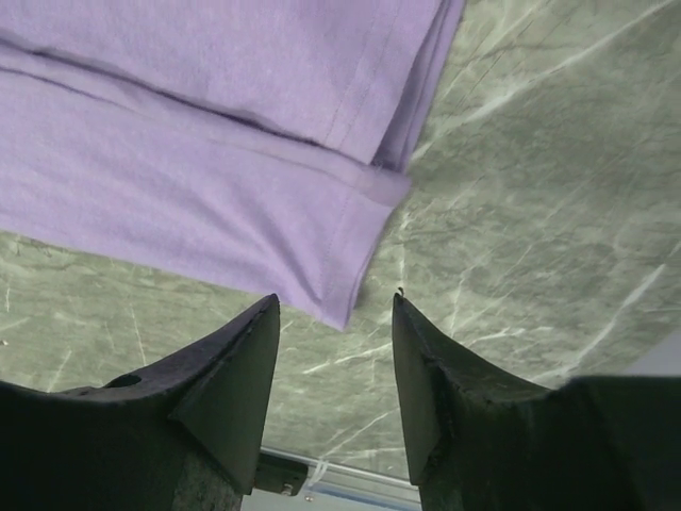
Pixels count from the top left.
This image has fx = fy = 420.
Looking down the gripper's axis, the fingertips are behind the purple cloth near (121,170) by 8.2 centimeters.
The arm's lateral step to align the jaws with the purple cloth is 10.8 centimeters to the left.
